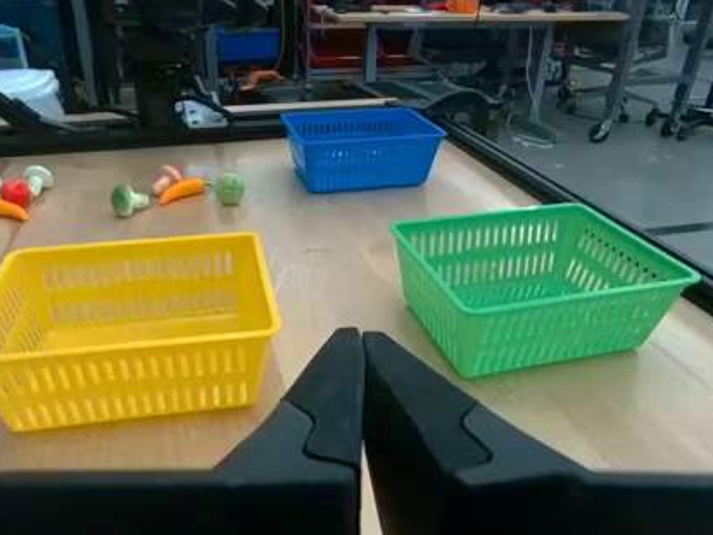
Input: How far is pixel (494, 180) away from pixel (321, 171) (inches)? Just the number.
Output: 7.7
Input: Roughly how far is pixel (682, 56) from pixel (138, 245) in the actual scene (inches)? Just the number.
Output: 170.0
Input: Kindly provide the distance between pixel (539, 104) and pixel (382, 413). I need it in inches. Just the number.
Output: 150.8
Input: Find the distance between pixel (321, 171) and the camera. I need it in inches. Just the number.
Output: 21.6
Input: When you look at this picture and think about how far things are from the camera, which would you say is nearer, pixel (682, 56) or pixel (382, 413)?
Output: pixel (382, 413)
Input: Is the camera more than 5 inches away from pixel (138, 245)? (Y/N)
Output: Y
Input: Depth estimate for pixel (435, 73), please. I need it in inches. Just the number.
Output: 139.8
